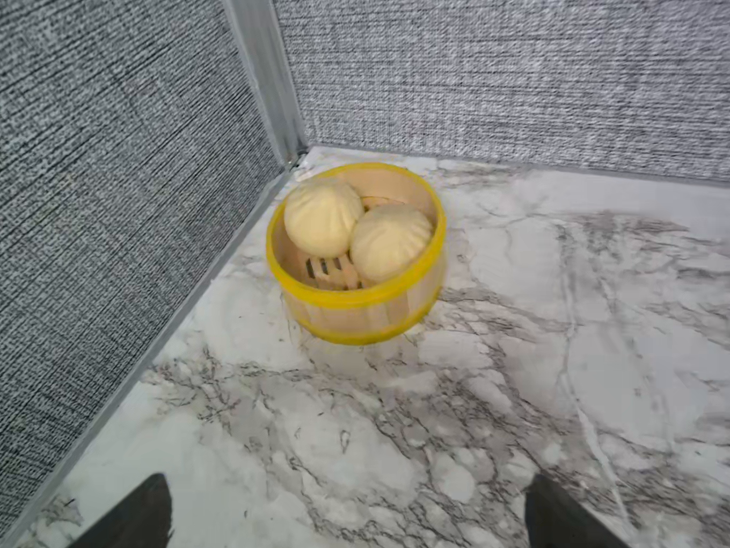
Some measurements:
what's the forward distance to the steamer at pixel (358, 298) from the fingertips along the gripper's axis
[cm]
18.2 centimetres from the fingertips.
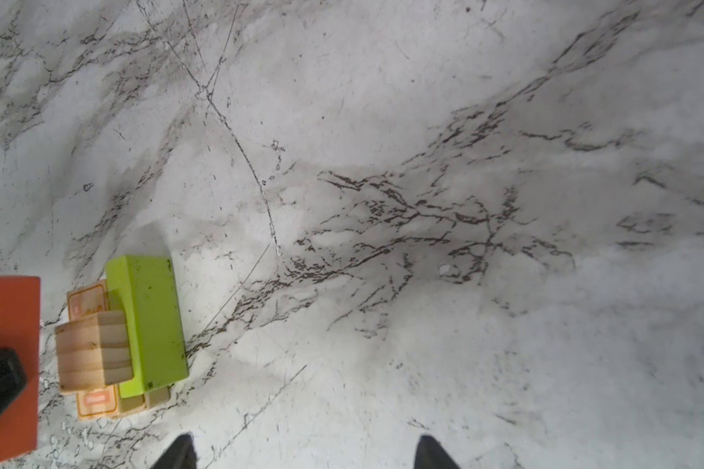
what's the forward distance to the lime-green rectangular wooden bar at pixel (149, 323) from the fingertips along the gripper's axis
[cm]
7.9 centimetres from the fingertips.
